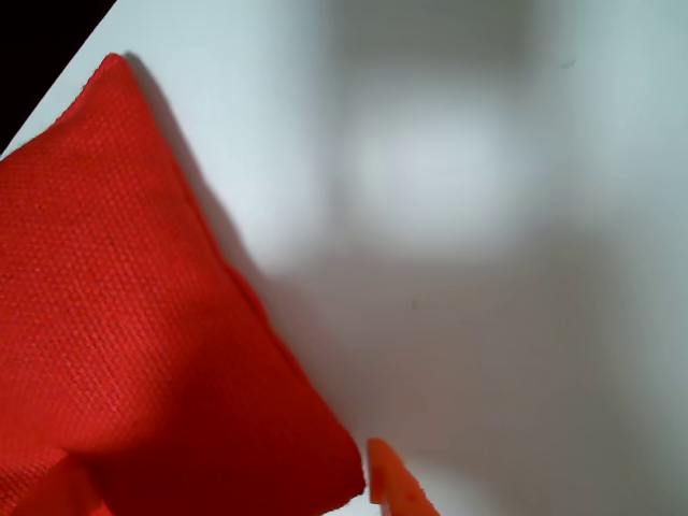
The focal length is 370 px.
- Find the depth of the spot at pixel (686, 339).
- About 17.7 cm.
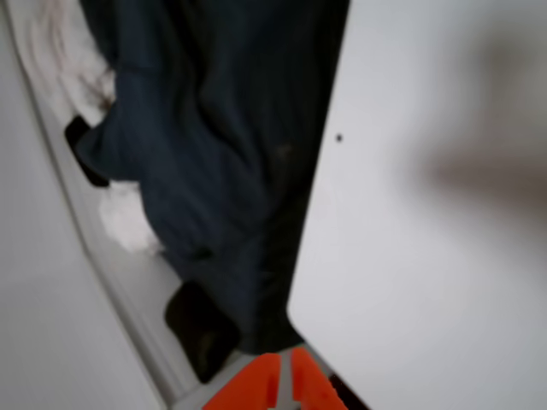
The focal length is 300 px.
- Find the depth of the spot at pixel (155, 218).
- About 73.1 cm.
